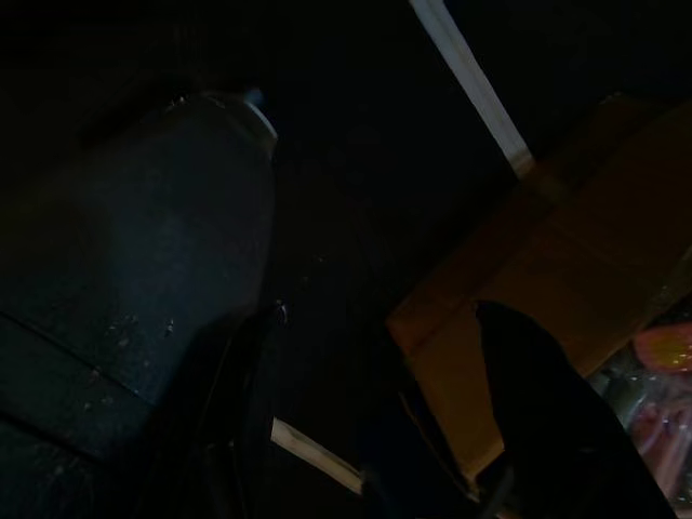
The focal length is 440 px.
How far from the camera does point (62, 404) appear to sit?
69 mm

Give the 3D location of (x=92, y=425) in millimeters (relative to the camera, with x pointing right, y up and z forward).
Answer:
(-41, -28, 70)

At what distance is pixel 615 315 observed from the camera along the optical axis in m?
0.420

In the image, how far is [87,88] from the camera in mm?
548

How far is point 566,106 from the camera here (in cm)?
64.7

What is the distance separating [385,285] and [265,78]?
346 mm

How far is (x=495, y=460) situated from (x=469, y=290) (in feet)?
0.795

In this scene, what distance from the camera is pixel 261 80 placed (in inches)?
22.15

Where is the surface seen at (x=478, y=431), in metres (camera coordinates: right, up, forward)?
(0.131, -0.177, 0.433)

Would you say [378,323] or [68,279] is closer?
[68,279]

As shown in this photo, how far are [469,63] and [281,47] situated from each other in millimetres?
257

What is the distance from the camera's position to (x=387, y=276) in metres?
0.681

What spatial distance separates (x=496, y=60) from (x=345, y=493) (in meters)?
0.800

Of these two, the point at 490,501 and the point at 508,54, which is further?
the point at 508,54

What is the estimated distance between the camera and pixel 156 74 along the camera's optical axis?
21.60 inches

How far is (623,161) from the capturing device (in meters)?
0.515

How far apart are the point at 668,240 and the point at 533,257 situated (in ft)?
0.507

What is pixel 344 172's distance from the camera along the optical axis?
2.015 ft

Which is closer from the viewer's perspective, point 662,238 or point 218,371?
point 218,371

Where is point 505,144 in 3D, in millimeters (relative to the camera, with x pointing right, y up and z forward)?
(239, 164, 657)

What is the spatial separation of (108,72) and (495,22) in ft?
1.667

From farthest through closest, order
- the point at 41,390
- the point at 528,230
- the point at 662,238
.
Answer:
the point at 528,230 > the point at 662,238 > the point at 41,390

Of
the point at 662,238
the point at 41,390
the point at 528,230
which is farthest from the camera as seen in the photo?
the point at 528,230
